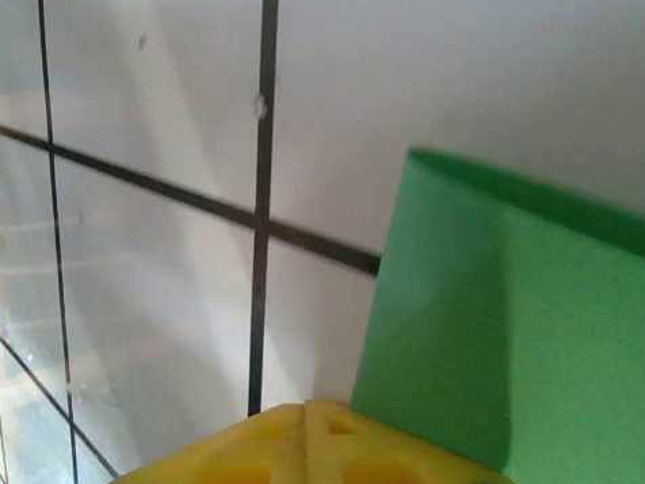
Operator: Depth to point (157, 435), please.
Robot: 14.3 cm.
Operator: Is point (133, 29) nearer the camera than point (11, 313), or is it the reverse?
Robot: Point (133, 29).
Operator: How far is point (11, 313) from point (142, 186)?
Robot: 14.0 cm.
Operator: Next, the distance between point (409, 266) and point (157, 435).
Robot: 10.1 cm.
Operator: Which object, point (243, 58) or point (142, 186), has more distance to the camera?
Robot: Point (142, 186).
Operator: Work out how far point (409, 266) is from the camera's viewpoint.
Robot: 7.5 cm.
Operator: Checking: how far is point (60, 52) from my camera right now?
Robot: 14.4 cm.
